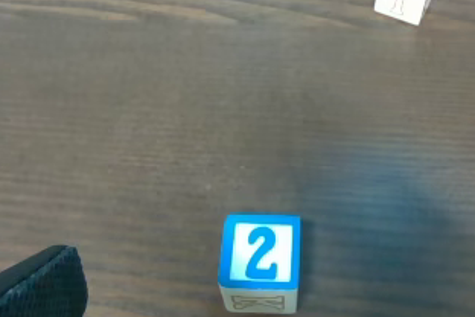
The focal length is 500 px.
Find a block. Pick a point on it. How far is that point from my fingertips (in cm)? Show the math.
Where the fingertips would meet: at (301, 274), depth: about 9.5 cm
Block: at (261, 236), depth: about 19.0 cm
Ahead = object depth - fingertip depth = 19.0 - 9.5 = 9.5 cm
Right of the fingertips: about -1.6 cm
Down from the fingertips: about 1.9 cm
Straight-line distance = sqrt(ahead^2 + right^2 + down^2) = sqrt(9.5^2 + (-1.6)^2 + 1.9^2) = 9.8 cm
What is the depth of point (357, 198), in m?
0.236
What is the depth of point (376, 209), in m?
0.233
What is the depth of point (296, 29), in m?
0.308
